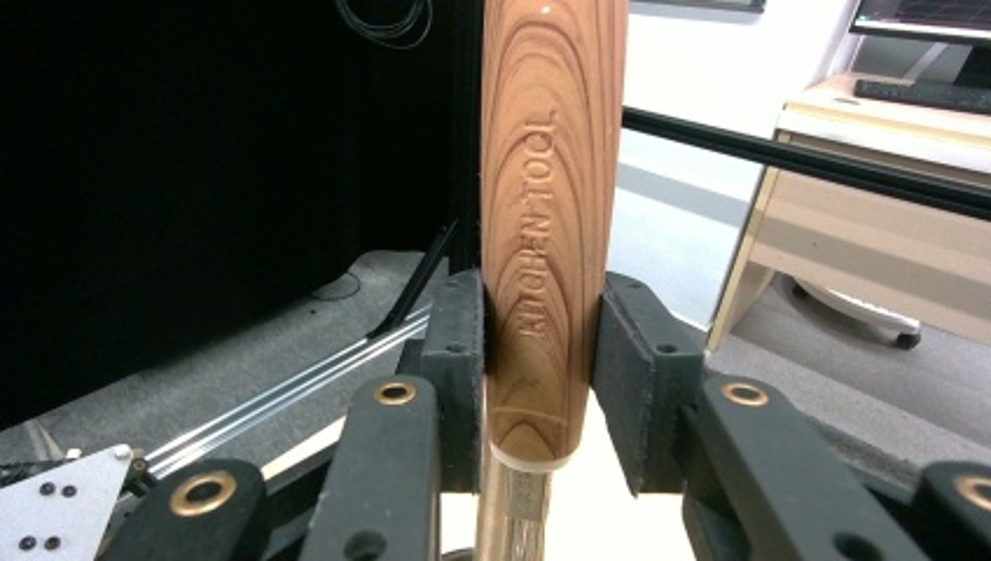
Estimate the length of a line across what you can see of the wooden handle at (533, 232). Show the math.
Actual size ≈ 2.3 cm
Opposite edges: (482, 230), (606, 236)
Apparent size = √((606 − 482)² + (236 − 230)²) = 124 px
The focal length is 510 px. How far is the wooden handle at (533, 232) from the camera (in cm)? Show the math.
Depth = focal length × actual size / apparent size = 510 × 2.3 / 124 = 9.5 cm
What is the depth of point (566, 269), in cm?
9.3
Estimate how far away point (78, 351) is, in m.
1.097
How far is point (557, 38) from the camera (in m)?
0.082
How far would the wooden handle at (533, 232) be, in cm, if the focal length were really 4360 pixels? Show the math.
Depth = focal length × actual size / apparent size = 4360 × 2.3 / 124 = 80.9 cm
